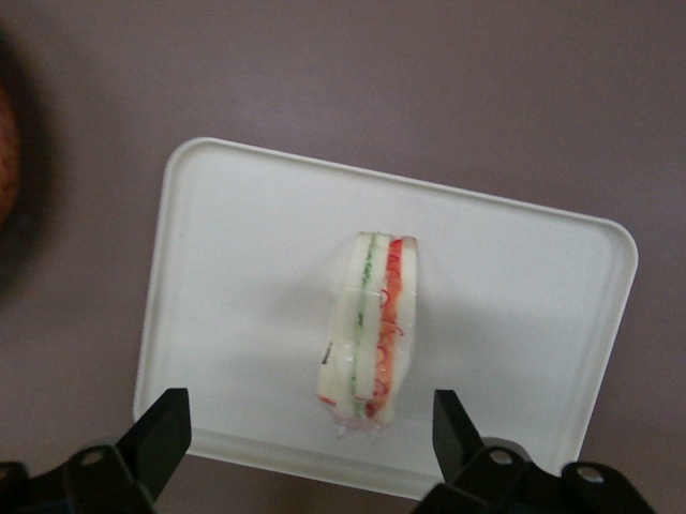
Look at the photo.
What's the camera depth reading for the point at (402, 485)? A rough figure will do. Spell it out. three hundred sixty-six millimetres
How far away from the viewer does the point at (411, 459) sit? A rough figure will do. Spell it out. three hundred sixty-two millimetres
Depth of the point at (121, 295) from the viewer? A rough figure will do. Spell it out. three hundred fifty millimetres
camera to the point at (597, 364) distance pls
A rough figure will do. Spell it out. three hundred forty-six millimetres
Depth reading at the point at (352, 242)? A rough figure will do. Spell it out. three hundred thirty-eight millimetres
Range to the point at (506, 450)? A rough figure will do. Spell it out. one hundred five millimetres
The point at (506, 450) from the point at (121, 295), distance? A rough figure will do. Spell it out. three hundred thirty-seven millimetres
